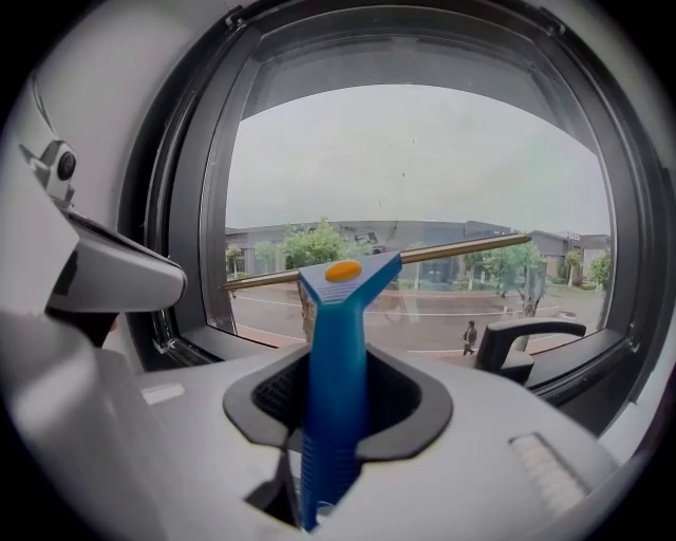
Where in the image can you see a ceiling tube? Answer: I can't see the ceiling tube here.
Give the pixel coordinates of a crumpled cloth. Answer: I'd need a view that shows the crumpled cloth, and this one doesn't.
